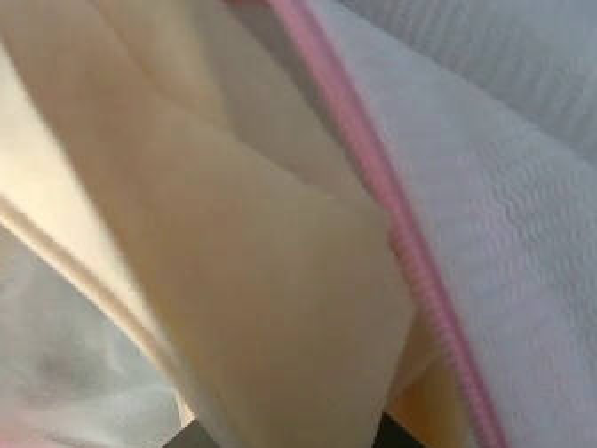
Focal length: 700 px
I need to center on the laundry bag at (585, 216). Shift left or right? In this image, the laundry bag at (585, 216) sits on the gripper's right.
